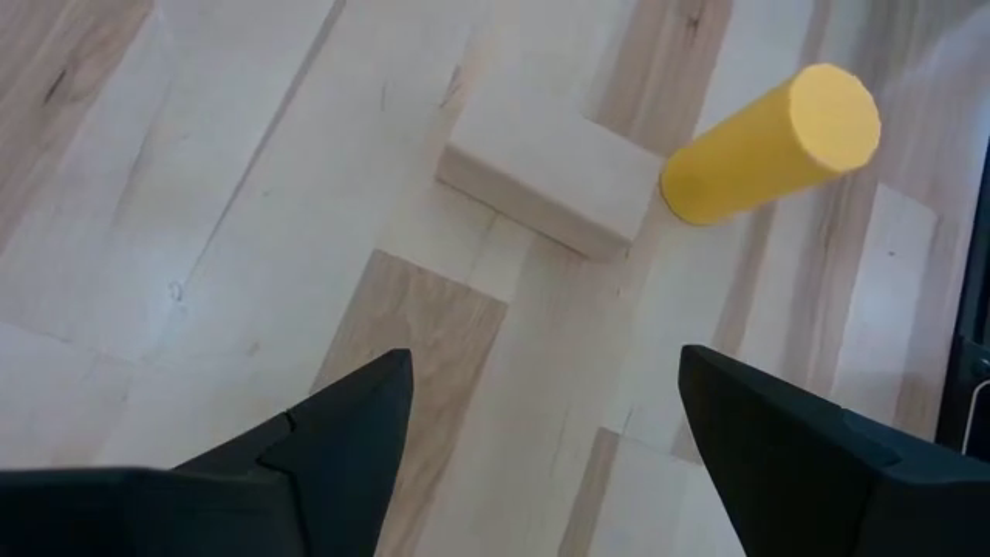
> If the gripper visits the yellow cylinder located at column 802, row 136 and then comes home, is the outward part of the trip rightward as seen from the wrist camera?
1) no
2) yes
2) yes
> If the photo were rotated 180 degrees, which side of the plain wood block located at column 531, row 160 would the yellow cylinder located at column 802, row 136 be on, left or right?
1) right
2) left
2) left
